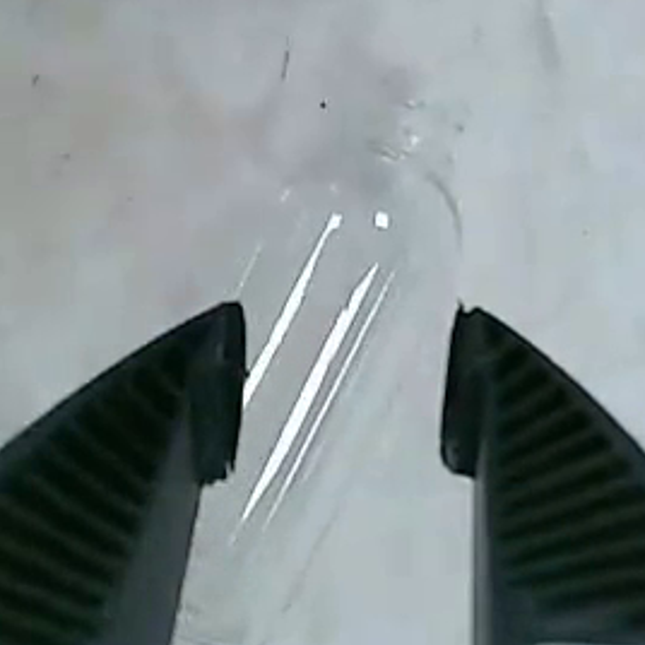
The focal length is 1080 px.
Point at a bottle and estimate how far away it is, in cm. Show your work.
Pixel: (345, 287)
Opposite edges: (294, 595), (373, 132)
Apparent size = sqrt((373 - 294)^2 + (595 - 132)^2) = 470 px
Real size ≈ 10.1 cm
Depth = focal length * real size / apparent size = 1080 * 10.1 / 470 = 23.2 cm
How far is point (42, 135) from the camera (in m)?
0.243
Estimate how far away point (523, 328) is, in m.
0.231
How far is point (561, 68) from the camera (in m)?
0.233
